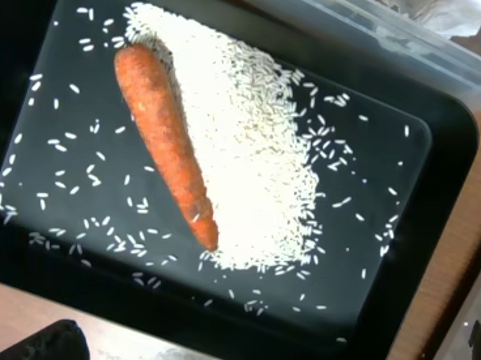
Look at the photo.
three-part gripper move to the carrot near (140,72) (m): left by 0.07, up by 0.03, forward by 0.17
